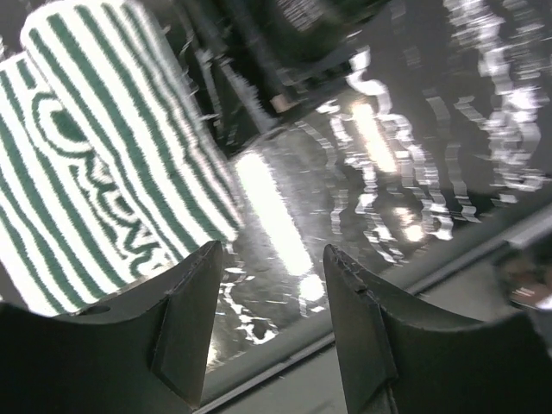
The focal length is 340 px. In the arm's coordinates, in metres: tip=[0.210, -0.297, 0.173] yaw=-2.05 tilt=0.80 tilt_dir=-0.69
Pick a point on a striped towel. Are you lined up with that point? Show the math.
Striped towel: at (117, 185)
Spot straight below the gripper: (238, 215)
Gap right in the image: about -0.101 m
Gap up in the image: about 0.026 m
Image right, in the arm's axes = (cos(yaw), sin(yaw)) = (cos(-2.05), sin(-2.05)) = (-0.461, -0.887)
Image up, in the arm's axes = (-sin(yaw), cos(yaw)) = (0.887, -0.461)
Move = gap right * image right + gap up * image up = -0.101 * (-0.461, -0.887) + 0.026 * (0.887, -0.461) = (0.070, 0.078) m
Target = tip + move = (0.210, -0.297) + (0.070, 0.078) = (0.280, -0.219) m
Distance to move = sqrt(0.070^2 + 0.078^2) = 0.105 m
Lined up (within 0.02 m)? 0.105 >= 0.02, so no
